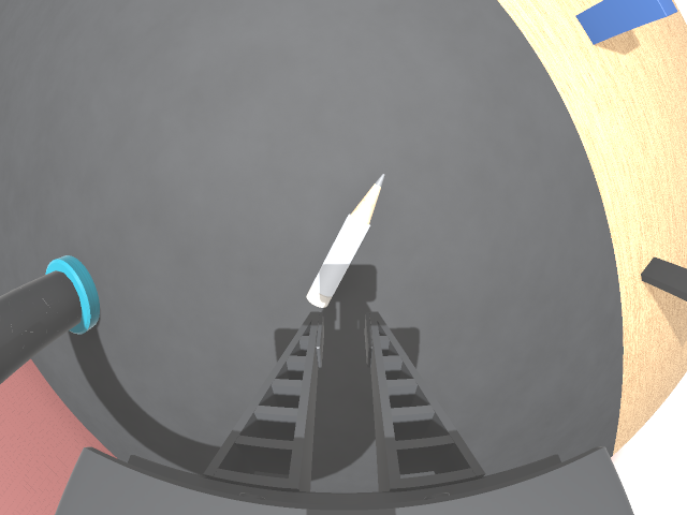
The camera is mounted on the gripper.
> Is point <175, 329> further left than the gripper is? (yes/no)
Yes
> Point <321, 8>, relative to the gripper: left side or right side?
Left
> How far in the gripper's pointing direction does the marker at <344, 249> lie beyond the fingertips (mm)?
100 mm
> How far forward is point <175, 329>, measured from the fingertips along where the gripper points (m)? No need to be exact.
0.09 m
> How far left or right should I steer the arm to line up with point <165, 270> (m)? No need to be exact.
Left: 0.16 m
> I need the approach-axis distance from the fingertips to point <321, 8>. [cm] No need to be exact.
17 cm
